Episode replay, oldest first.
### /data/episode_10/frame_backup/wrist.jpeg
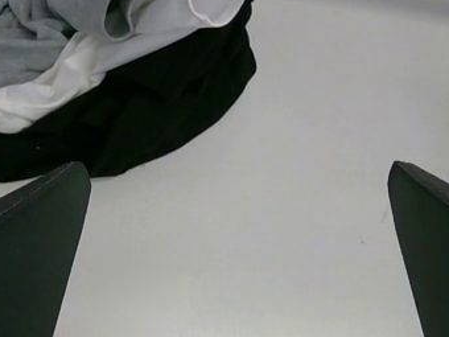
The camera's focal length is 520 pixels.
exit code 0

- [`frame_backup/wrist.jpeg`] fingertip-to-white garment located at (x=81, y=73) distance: 324 mm
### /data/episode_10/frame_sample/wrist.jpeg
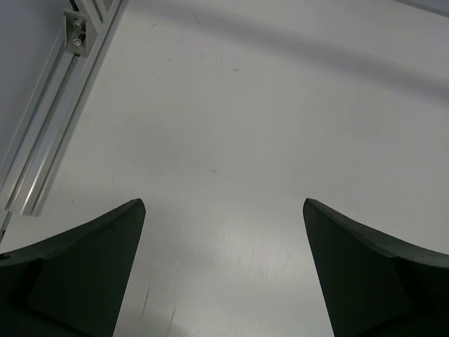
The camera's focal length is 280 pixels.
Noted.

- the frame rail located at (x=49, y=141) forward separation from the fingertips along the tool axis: 190 mm
